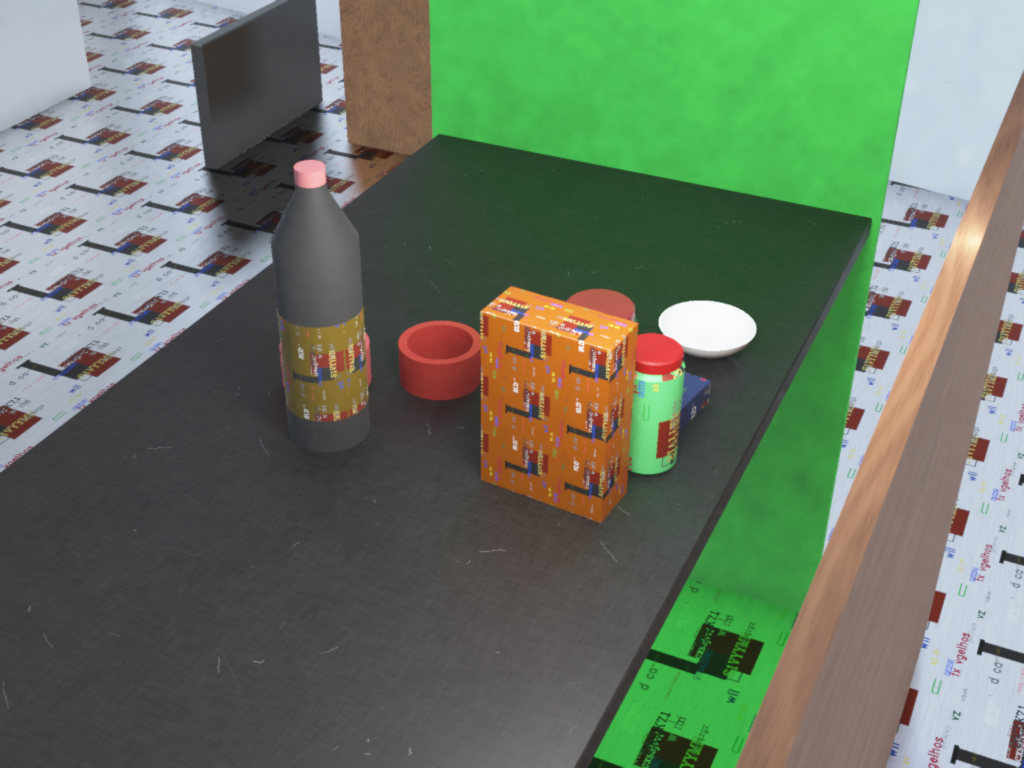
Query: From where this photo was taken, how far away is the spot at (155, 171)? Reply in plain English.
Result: Its depth is about 3.85 m.
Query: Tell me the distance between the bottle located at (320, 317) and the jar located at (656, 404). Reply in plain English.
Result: Best guess: 0.35 m.
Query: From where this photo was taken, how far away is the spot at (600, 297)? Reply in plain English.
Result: Close to 1.51 m.
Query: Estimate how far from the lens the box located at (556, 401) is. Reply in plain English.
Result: It's 1.31 m away.
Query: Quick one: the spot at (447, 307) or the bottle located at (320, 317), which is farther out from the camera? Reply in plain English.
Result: The spot at (447, 307) is further.
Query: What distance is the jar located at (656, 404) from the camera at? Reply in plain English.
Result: The camera is 1.37 m from the jar located at (656, 404).
